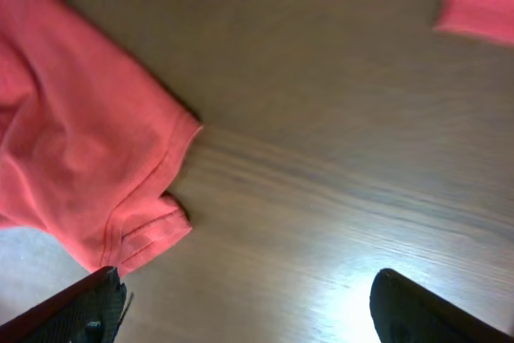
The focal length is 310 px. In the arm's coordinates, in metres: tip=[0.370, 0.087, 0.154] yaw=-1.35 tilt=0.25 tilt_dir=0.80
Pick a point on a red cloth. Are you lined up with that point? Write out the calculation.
Red cloth: at (70, 132)
Spot straight below the gripper: (275, 170)
Offset right in the picture: about -0.171 m
Offset up in the picture: about 0.029 m
Picture right, in the arm's axes = (cos(yaw), sin(yaw)) = (cos(-1.35), sin(-1.35)) = (0.219, -0.976)
Picture up, in the arm's axes = (-sin(yaw), cos(yaw)) = (0.976, 0.219)
Move = offset right * picture right + offset up * picture up = -0.171 * (0.219, -0.976) + 0.029 * (0.976, 0.219) = (-0.009, 0.173) m
Target = tip + move = (0.370, 0.087) + (-0.009, 0.173) = (0.361, 0.260) m
Length of the move = sqrt((-0.009)^2 + 0.173^2) = 0.173 m
Lined up (within 0.02 m)? 0.173 >= 0.02, so no
